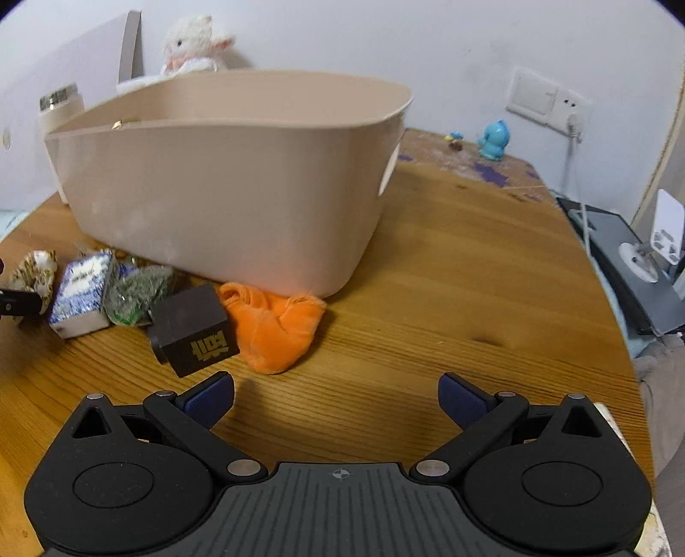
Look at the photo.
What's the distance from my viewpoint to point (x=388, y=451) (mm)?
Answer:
142mm
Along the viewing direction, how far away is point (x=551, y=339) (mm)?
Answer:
201mm
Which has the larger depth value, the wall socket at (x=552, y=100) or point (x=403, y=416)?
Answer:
The wall socket at (x=552, y=100)
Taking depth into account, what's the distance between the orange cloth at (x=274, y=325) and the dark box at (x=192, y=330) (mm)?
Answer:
42mm
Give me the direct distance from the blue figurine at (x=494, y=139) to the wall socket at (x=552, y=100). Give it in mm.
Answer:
170mm
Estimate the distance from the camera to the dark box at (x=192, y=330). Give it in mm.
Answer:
146mm
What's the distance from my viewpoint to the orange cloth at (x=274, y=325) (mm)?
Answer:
162mm
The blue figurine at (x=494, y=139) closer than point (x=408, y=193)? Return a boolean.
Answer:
False
